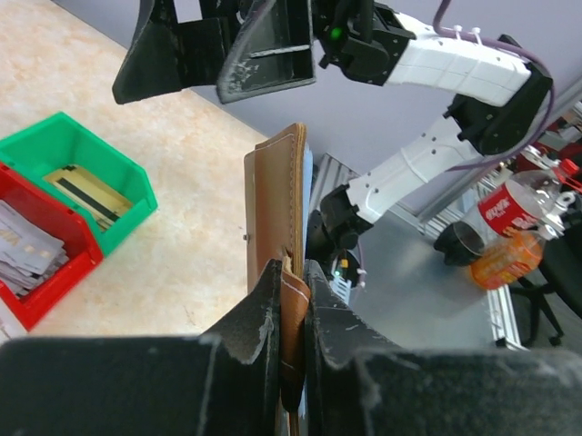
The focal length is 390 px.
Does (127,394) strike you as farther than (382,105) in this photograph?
No

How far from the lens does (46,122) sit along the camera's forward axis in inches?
20.69

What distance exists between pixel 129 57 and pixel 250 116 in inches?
26.44

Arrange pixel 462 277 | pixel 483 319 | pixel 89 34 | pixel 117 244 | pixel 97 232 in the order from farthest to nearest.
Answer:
pixel 462 277
pixel 483 319
pixel 89 34
pixel 117 244
pixel 97 232

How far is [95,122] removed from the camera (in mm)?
672

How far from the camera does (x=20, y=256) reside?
456 millimetres

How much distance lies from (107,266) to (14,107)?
1.012 ft

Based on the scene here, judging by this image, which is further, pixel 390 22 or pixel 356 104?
pixel 356 104

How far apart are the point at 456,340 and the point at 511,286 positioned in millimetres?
2100

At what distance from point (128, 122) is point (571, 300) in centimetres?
237.7

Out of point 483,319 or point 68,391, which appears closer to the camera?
point 68,391

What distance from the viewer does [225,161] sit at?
77.9cm

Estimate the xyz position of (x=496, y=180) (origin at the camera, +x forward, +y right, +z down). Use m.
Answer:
(1.284, 0.680, -0.125)

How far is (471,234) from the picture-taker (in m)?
0.930

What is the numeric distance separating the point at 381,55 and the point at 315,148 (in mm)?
595

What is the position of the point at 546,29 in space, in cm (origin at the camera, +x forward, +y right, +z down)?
(68.8, 45.4, -33.6)

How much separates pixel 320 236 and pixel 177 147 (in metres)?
0.312

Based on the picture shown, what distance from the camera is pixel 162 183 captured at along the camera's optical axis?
2.180 feet

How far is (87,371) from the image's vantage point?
0.037 meters

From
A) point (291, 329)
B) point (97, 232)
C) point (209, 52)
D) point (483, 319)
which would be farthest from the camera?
point (483, 319)

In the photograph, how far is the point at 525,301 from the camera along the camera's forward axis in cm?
255.9

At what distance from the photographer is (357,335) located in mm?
81

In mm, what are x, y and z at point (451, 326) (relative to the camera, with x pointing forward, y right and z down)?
(819, 337, 228)
